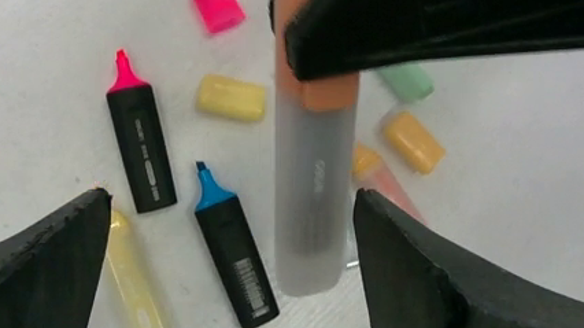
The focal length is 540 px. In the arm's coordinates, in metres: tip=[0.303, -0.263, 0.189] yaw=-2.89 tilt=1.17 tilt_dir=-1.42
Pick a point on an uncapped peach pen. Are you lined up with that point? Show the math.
Uncapped peach pen: at (376, 169)
Where the gripper would land, going straight down: (181, 241)
Offset right in the picture: about 0.122 m
Offset up in the picture: about 0.046 m
Picture right, in the arm's axes = (cos(yaw), sin(yaw)) = (cos(-2.89), sin(-2.89)) = (-0.969, -0.249)
Picture up, in the arm's axes = (-sin(yaw), cos(yaw)) = (0.249, -0.969)
Move = offset right * picture right + offset up * picture up = 0.122 * (-0.969, -0.249) + 0.046 * (0.249, -0.969) = (-0.107, -0.075) m
New position = tip + move = (0.303, -0.263) + (-0.107, -0.075) = (0.196, -0.338) m
Distance to move = sqrt((-0.107)^2 + (-0.075)^2) = 0.131 m
Lined up (within 0.02 m)? 0.131 >= 0.02, so no
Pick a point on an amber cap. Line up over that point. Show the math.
Amber cap: at (414, 142)
Where the gripper would land, going straight down: (181, 241)
Offset right in the picture: about 0.149 m
Offset up in the picture: about 0.064 m
Picture right, in the arm's axes = (cos(yaw), sin(yaw)) = (cos(-2.89), sin(-2.89)) = (-0.969, -0.249)
Picture up, in the arm's axes = (-sin(yaw), cos(yaw)) = (0.249, -0.969)
Move = offset right * picture right + offset up * picture up = 0.149 * (-0.969, -0.249) + 0.064 * (0.249, -0.969) = (-0.128, -0.099) m
New position = tip + move = (0.303, -0.263) + (-0.128, -0.099) = (0.175, -0.362) m
Distance to move = sqrt((-0.128)^2 + (-0.099)^2) = 0.162 m
Already lined up (within 0.02 m)? 0.162 >= 0.02, so no
